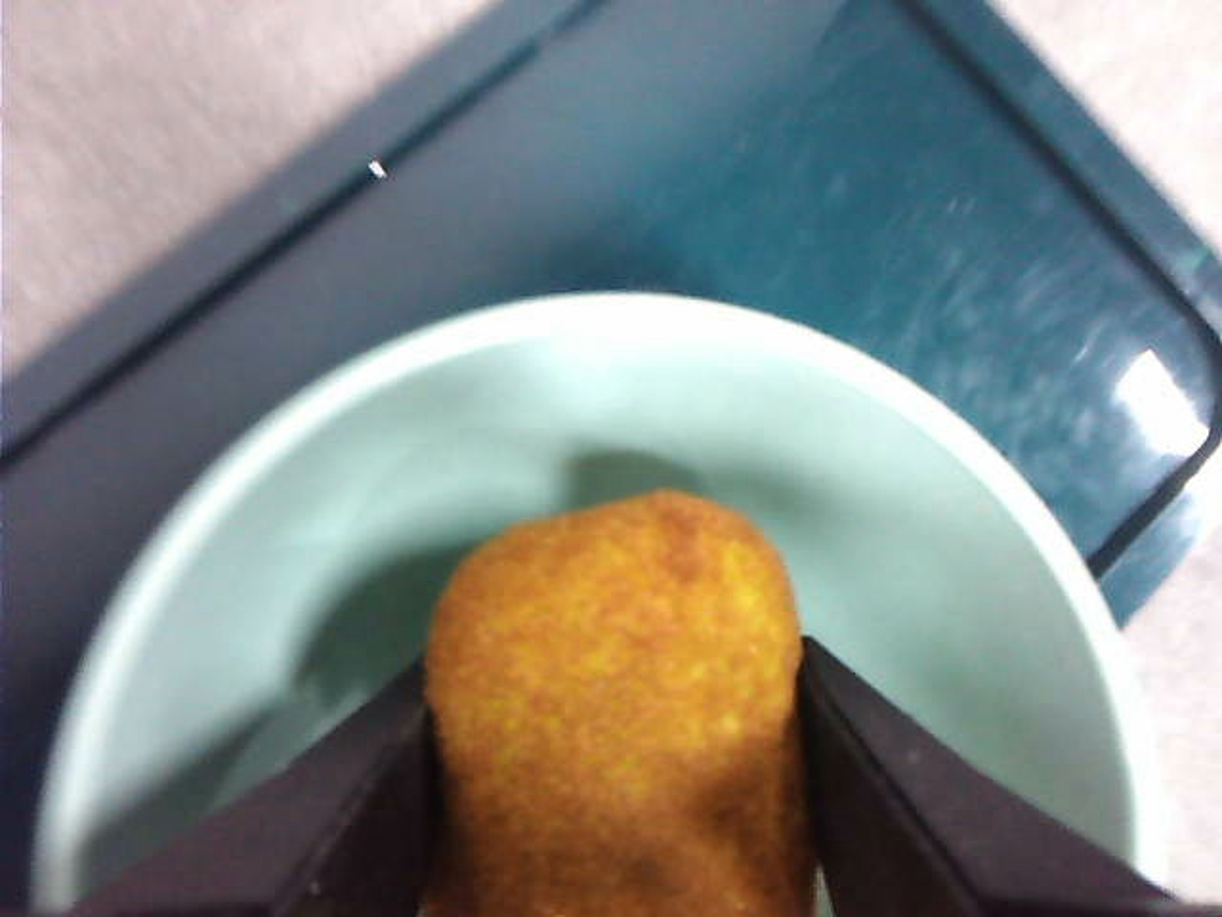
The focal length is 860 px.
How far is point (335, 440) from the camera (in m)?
0.117
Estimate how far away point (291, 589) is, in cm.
12.8
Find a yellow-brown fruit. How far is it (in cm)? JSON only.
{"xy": [613, 707], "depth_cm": 9.1}
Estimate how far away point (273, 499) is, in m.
0.114
